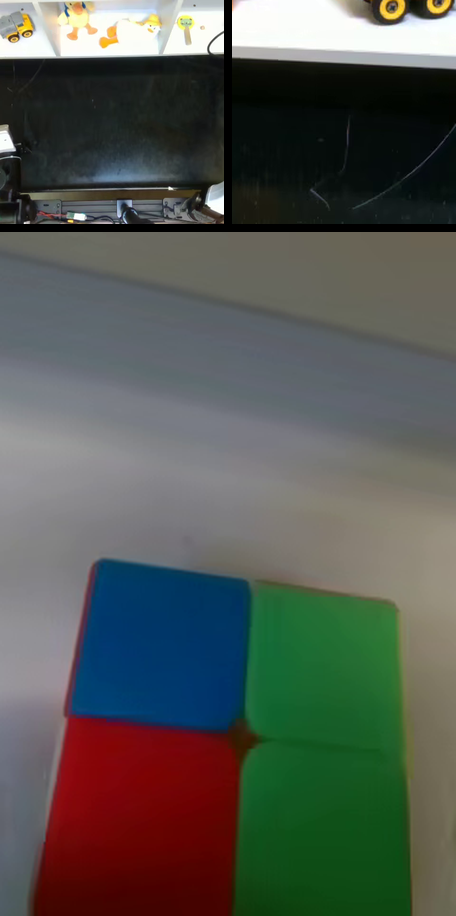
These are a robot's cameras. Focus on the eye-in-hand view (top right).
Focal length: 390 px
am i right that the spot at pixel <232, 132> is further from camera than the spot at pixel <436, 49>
Yes
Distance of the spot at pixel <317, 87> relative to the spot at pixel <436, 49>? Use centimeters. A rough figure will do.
17 cm
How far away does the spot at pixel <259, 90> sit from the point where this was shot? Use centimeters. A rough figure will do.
42 cm
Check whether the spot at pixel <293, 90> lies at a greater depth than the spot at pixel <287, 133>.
Yes
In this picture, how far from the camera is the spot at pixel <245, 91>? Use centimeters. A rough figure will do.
42 cm
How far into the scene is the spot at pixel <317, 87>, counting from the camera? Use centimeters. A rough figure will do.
42 cm
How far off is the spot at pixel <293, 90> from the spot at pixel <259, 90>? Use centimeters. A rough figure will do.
4 cm
